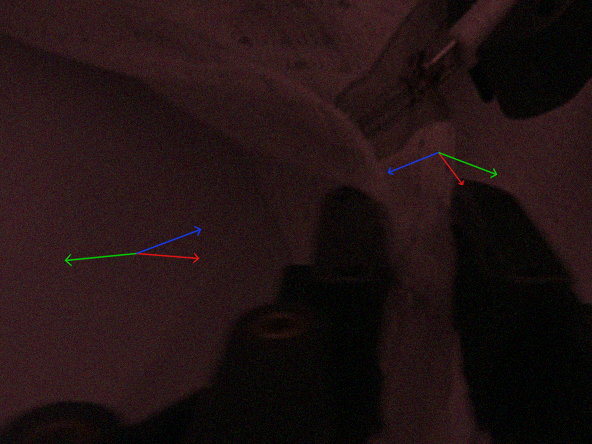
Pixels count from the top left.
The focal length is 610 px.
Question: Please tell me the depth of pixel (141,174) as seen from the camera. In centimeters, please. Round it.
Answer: roughly 17 centimeters

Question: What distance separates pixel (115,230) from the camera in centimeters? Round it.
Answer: roughly 16 centimeters

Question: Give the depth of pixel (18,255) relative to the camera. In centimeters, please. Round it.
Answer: roughly 15 centimeters

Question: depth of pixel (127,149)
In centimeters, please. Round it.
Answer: roughly 17 centimeters

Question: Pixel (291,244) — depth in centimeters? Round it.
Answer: roughly 16 centimeters

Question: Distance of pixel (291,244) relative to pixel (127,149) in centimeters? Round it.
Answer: roughly 5 centimeters

